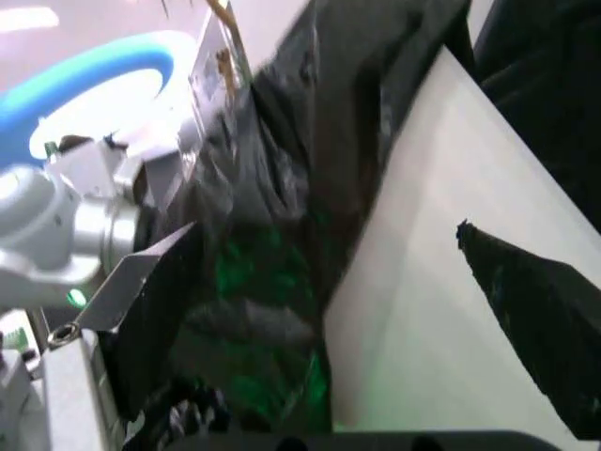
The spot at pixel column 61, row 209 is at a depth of 291 mm.
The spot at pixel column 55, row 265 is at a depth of 289 mm.
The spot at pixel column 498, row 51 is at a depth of 367 mm.
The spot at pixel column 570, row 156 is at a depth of 341 mm.
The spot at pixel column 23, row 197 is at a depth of 275 mm.
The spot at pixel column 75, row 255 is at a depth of 296 mm.
